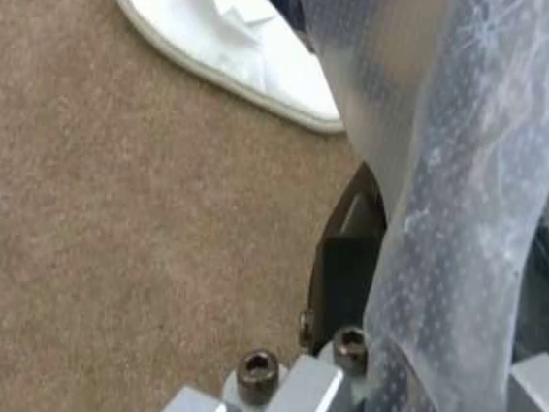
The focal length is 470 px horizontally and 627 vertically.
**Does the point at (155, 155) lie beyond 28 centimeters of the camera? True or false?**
True.

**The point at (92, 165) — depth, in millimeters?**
Approximately 434 millimeters.

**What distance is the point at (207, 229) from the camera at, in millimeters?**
Approximately 429 millimeters.

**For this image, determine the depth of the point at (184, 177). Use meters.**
Approximately 0.444 meters.

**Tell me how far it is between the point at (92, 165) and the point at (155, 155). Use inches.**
Approximately 2.1 inches.

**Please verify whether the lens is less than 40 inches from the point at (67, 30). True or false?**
True.

